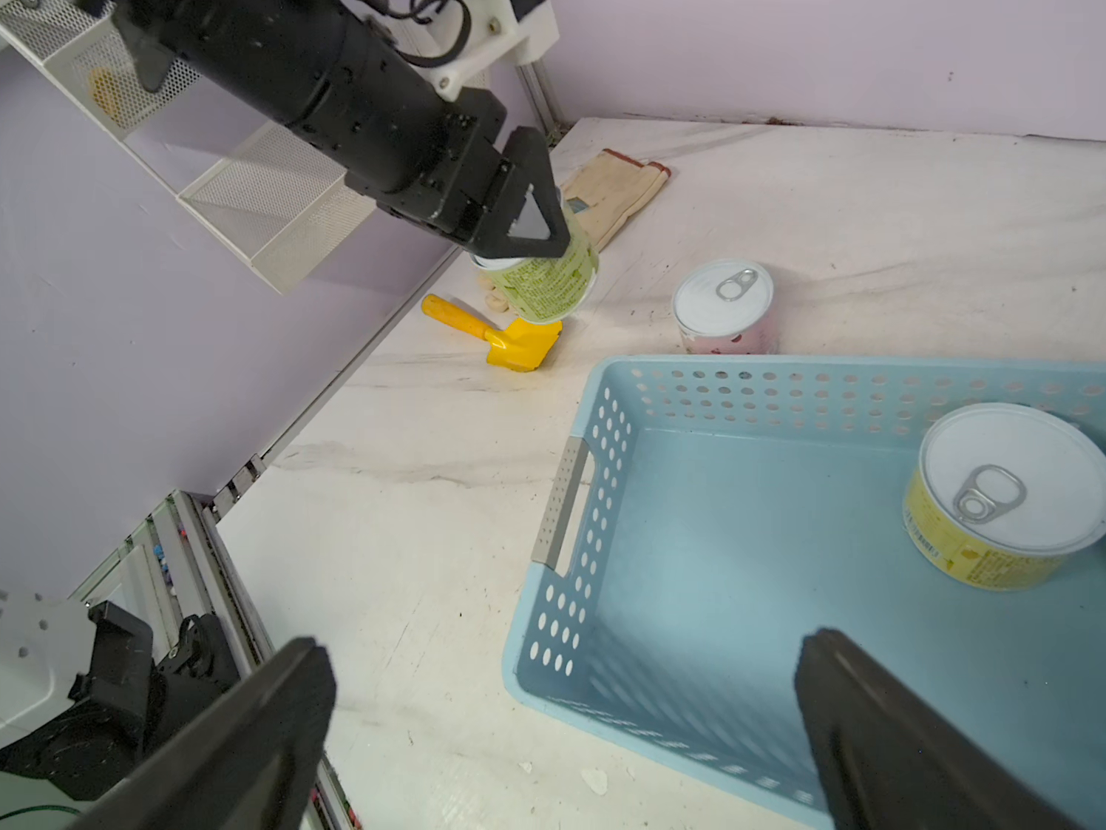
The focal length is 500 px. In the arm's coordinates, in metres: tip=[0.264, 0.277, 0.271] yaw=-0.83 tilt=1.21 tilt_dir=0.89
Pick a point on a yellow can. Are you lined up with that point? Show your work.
Yellow can: pixel (1012, 496)
Spot straight below the gripper: (709, 765)
Offset right in the image ≈ 0.161 m
Offset up in the image ≈ 0.096 m
Image right, in the arm's axes = (cos(yaw), sin(yaw)) = (cos(-0.83), sin(-0.83)) = (0.675, -0.738)
Image up, in the arm's axes = (-sin(yaw), cos(yaw)) = (0.738, 0.675)
Move = offset right · image right + offset up · image up = 0.161 · (0.675, -0.738) + 0.096 · (0.738, 0.675) = (0.180, -0.054) m
Target = tip + move = (0.264, 0.277) + (0.180, -0.054) = (0.444, 0.223) m
Distance to move = √(0.180² + (-0.054)²) = 0.188 m
Lined up (within 0.02 m)? 0.188 ≥ 0.02, so no
